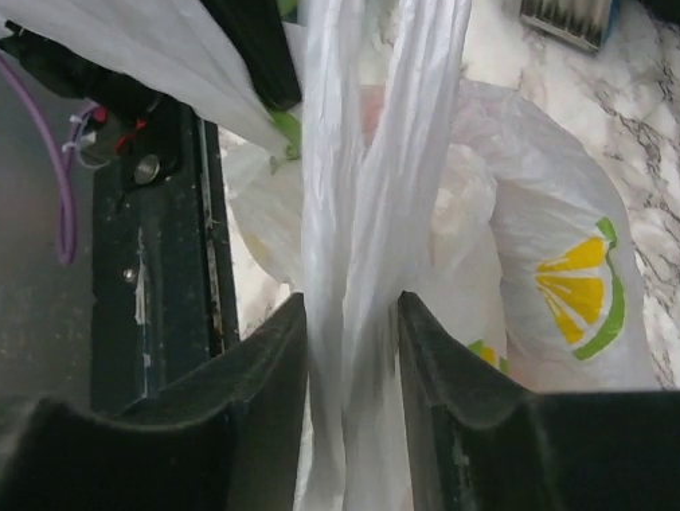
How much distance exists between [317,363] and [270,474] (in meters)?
0.051

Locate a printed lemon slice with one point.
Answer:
[581,292]

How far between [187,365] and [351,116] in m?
0.341

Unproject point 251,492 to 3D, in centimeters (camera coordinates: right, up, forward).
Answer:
(-1.2, -3.3, 7.5)

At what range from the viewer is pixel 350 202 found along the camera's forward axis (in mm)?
129

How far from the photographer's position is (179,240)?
46.7 centimetres

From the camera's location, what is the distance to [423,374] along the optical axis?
0.292 feet

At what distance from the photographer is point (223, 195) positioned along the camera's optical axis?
0.464 meters

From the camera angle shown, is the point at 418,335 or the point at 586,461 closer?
the point at 586,461

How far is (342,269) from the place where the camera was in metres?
0.132

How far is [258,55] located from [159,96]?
1.460 ft

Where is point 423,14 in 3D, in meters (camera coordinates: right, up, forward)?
(0.020, 0.057, 0.122)

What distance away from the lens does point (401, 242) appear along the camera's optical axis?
135 mm

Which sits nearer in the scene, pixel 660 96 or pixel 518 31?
pixel 660 96

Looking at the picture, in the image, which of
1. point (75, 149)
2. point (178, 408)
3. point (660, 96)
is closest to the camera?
point (178, 408)

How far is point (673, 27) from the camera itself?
1.022 feet

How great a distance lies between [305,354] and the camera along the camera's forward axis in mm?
127
